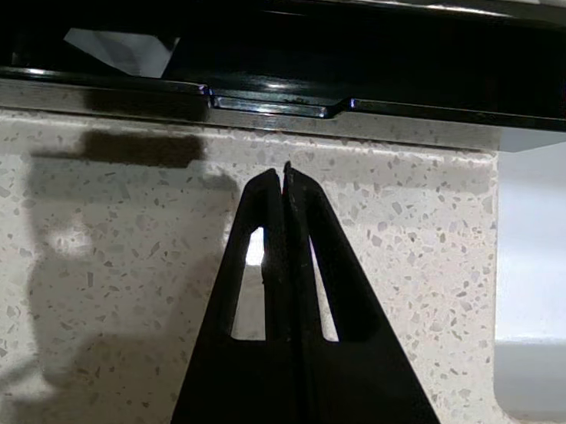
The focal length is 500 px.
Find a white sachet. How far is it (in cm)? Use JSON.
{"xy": [124, 53], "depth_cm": 19.2}
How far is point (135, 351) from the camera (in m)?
0.202
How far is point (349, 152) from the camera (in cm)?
21.4
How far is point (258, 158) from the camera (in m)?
0.210
